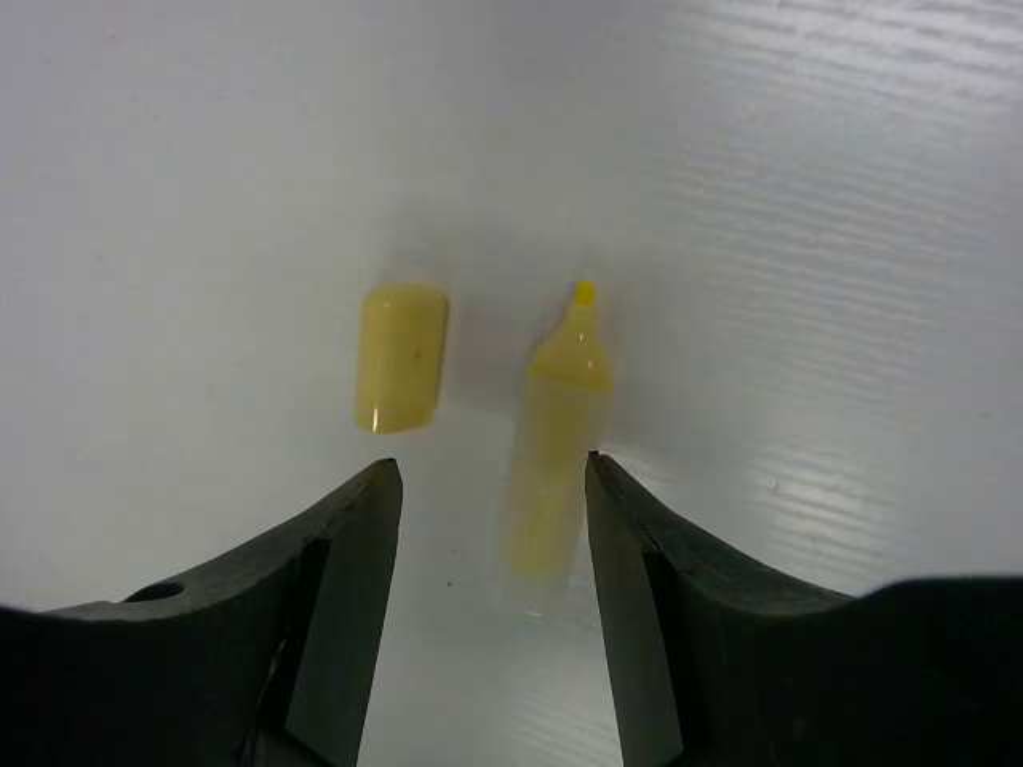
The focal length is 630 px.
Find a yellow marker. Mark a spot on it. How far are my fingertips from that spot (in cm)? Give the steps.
Where the fingertips would meet: at (492, 470), depth ≈ 14.9 cm
Yellow marker: at (566, 398), depth ≈ 16.8 cm
Forward = object depth - fingertip depth = 16.8 - 14.9 = 1.9 cm
Right of the fingertips ≈ 1.9 cm
Down from the fingertips ≈ -1.6 cm
Distance = sqrt(forward^2 + right^2 + down^2) = sqrt(1.9^2 + 1.9^2 + (-1.6)^2) = 3.1 cm
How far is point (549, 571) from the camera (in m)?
0.195
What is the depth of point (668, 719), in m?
0.070
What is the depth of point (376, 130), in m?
0.168
